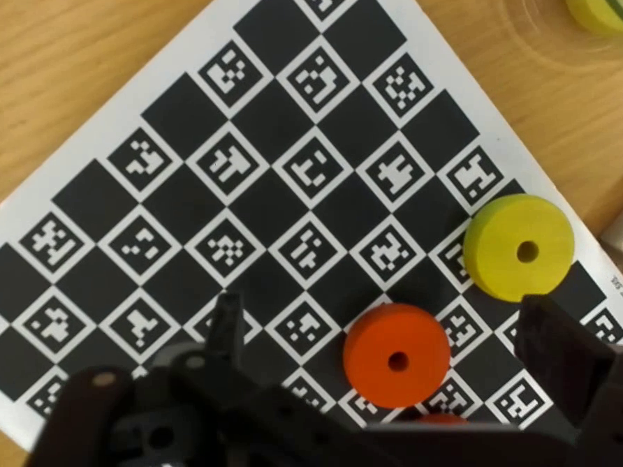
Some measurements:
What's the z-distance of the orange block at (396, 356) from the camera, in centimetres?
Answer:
about 18.3 cm
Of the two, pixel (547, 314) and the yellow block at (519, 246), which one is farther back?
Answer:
the yellow block at (519, 246)
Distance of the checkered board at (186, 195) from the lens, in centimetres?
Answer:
about 16.7 cm
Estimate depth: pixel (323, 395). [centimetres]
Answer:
about 18.6 cm
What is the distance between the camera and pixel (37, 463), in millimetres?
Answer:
about 82 mm
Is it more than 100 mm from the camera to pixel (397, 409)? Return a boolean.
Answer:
true
